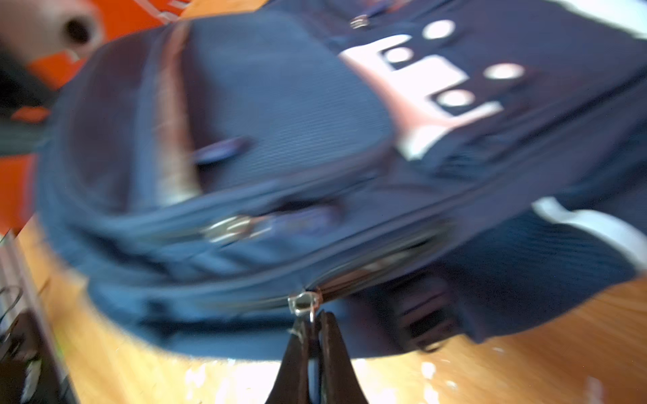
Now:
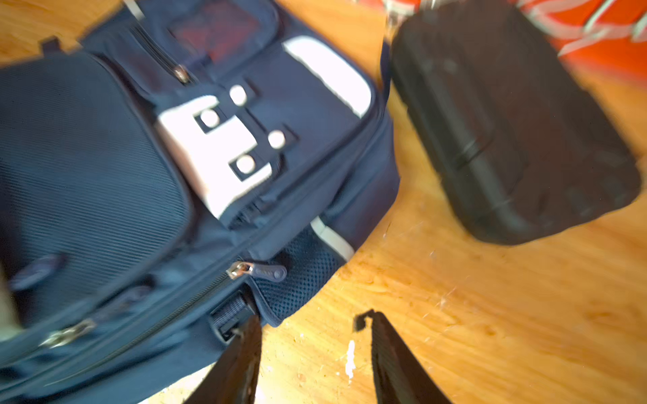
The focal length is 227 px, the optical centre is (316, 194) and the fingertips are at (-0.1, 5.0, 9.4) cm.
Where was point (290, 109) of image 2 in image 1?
[516, 45]
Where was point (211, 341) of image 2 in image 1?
[382, 332]
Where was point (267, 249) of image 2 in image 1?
[489, 215]
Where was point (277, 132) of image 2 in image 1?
[506, 64]
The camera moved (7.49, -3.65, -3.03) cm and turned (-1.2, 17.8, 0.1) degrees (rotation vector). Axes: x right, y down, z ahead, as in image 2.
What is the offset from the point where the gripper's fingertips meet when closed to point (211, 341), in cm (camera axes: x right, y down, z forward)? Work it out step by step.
In image 1: (382, 332)
Lens distortion: small
Without the rotation = (382, 332) rotated by (1.2, -17.8, -0.1) degrees = (310, 320)
Parallax in x = 310 - 211 = 99 px
Pixels from centre = 310 - 316 = -6 px
Depth = (focal length * move right - pixels from centre * move ahead) / parallax = (227 * 7.49 - (-6) * (-3.03)) / 99 = (1700.23 - 18.18) / 99 = 1682.05 / 99 = 17.0 cm
Right of the camera ≈ -7.8 cm
Down from the camera ≈ 10.4 cm
Offset = (right, down, depth) - fingertips = (-7.8, 10.4, 17.0) - (-0.1, 5.0, 9.4) = (-7.7, 5.4, 7.6) cm
Between the fingers? no
